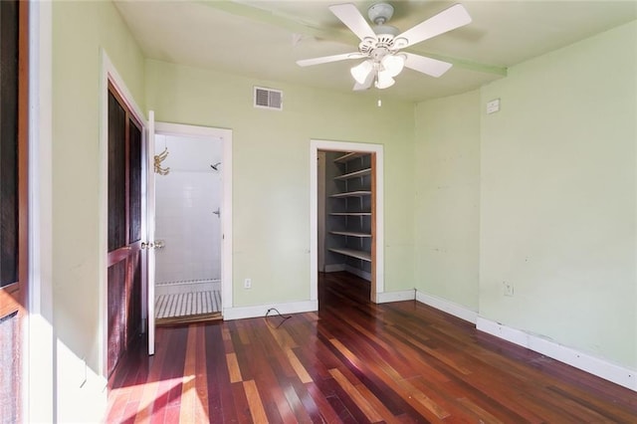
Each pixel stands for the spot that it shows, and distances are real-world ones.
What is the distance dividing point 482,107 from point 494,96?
151 millimetres

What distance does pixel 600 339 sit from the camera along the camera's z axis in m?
2.23

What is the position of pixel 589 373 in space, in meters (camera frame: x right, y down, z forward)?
(2.01, 1.20, 2.24)

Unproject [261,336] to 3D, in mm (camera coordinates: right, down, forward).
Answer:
(-537, 1173, 2836)

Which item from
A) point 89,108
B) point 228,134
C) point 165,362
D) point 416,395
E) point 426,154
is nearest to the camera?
point 89,108

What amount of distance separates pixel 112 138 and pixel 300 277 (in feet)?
7.50

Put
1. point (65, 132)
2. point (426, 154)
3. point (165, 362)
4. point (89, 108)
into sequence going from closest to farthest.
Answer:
1. point (65, 132)
2. point (89, 108)
3. point (165, 362)
4. point (426, 154)

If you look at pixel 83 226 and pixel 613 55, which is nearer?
pixel 83 226

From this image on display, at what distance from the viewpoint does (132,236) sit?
101 inches

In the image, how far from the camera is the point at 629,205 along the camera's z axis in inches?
82.7

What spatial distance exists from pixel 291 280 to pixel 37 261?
257 centimetres

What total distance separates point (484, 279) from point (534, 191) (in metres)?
1.00

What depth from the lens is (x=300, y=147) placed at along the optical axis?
3518 millimetres

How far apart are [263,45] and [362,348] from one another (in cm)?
272

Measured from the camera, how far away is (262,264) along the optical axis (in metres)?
3.38

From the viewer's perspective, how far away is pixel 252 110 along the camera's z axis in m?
3.32

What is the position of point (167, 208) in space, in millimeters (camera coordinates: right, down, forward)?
(-2242, -52, 4492)

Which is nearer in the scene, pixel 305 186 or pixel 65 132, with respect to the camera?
pixel 65 132

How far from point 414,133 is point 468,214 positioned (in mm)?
1324

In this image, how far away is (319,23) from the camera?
7.28ft

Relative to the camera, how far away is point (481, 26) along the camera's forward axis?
2.21 meters

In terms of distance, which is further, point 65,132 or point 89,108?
point 89,108

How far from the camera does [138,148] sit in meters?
2.73
